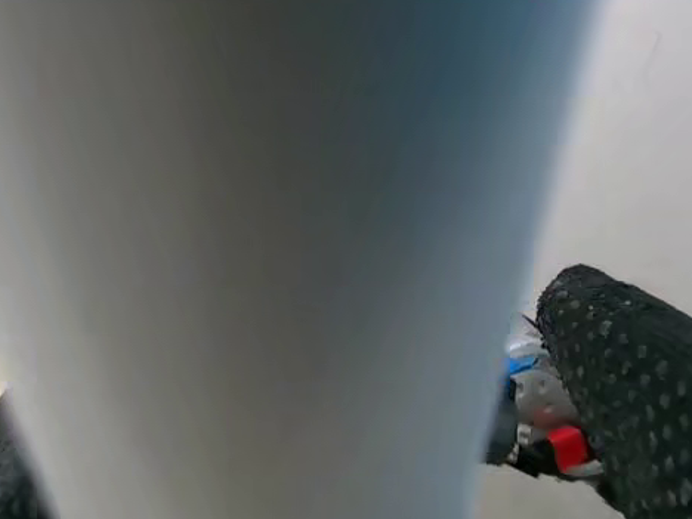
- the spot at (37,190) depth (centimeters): 8.0
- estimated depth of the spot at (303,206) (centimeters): 8.6
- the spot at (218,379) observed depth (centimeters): 9.2
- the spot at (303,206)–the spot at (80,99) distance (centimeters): 3.2
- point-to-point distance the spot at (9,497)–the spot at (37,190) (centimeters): 4.2
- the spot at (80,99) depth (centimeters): 7.6
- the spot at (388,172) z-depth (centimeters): 8.6
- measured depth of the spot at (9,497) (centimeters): 7.9
